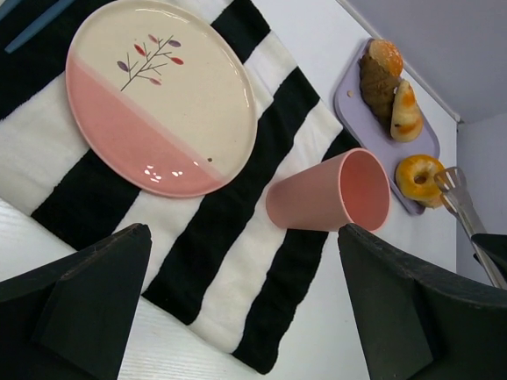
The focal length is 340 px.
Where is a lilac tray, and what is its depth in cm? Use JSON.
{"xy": [353, 112], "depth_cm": 57.6}
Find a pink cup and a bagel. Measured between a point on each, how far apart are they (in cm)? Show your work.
Pink cup: at (347, 175), depth: about 39.0 cm
Bagel: at (416, 170), depth: about 61.3 cm
Gap across the image: about 18.3 cm
Depth gap = 61.3 - 39.0 = 22.3 cm
Straight-line distance = sqrt(gap across the image^2 + depth gap^2) = sqrt(18.3^2 + 22.3^2) = 28.8 cm
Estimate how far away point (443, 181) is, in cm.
59.2
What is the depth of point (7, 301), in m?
0.065
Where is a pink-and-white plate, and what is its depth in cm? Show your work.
Pixel: (160, 96)
Opposite edges: (85, 21), (237, 173)
Apparent size = sqrt((237 - 85)^2 + (173 - 21)^2) = 215 px
Physical size: about 20.5 cm
Depth = focal length * physical size / apparent size = 340 * 20.5 / 215 = 32.4 cm
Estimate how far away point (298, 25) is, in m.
0.520
